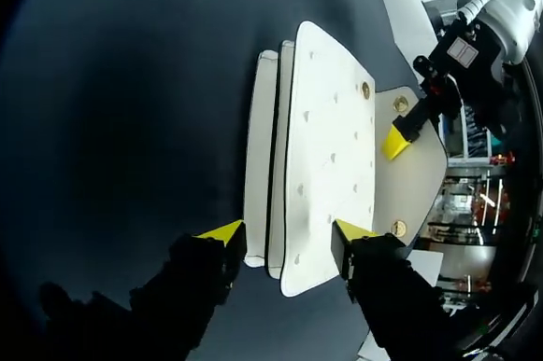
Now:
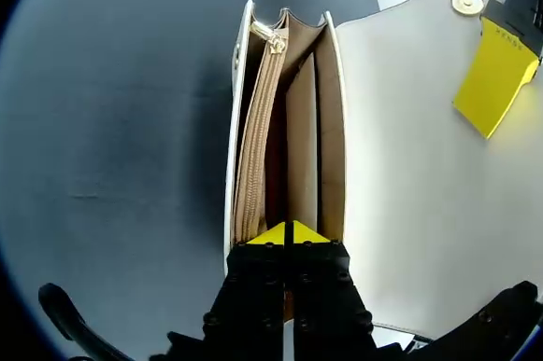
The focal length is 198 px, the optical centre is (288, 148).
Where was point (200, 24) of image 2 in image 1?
[279, 11]
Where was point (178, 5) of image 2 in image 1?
out of view
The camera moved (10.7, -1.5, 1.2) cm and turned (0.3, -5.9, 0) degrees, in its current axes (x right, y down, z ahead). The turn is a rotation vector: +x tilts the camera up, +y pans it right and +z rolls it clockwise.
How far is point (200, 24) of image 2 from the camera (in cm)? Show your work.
In image 1: (279, 11)
Lens distortion: too large to triangulate
Estimated depth: about 17.2 cm
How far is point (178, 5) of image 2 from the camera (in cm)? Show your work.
In image 1: out of view, so can't triangulate
Estimated depth: about 15.4 cm
